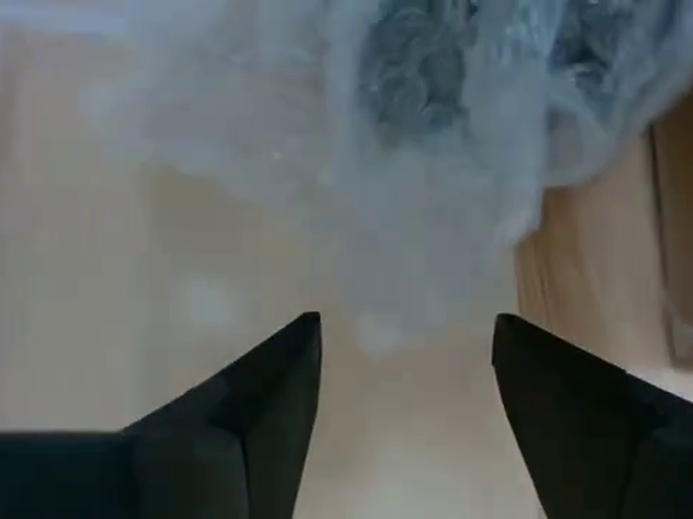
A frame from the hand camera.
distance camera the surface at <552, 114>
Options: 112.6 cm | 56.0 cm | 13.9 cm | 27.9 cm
13.9 cm
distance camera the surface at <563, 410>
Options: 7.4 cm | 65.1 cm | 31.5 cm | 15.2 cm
7.4 cm
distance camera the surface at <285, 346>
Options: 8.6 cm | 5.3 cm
8.6 cm
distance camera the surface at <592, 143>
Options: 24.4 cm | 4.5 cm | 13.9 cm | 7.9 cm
13.9 cm
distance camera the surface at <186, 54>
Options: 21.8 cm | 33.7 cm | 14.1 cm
14.1 cm
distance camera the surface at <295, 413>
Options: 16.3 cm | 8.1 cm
8.1 cm
